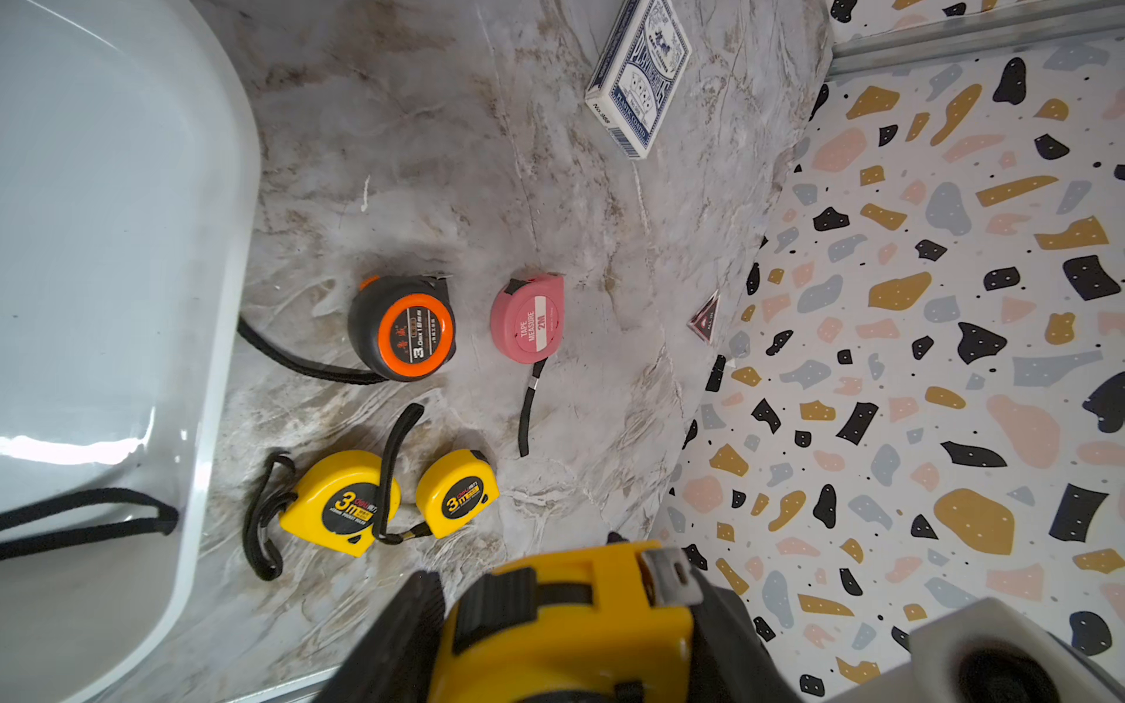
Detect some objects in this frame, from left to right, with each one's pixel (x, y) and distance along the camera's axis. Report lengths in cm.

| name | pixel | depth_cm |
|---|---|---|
| orange black tape measure | [402, 328] | 21.2 |
| pink tape measure | [527, 317] | 28.5 |

